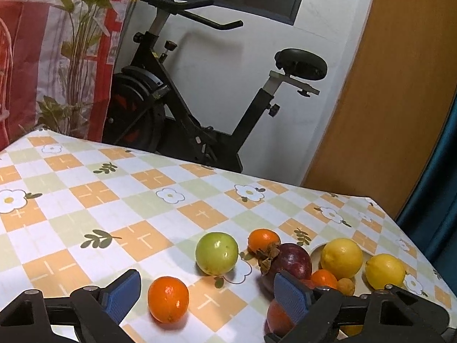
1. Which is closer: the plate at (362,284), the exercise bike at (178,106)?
the plate
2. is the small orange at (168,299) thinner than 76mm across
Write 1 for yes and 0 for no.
1
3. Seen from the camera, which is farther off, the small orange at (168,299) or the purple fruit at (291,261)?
the purple fruit
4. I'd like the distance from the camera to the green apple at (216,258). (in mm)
around 272mm
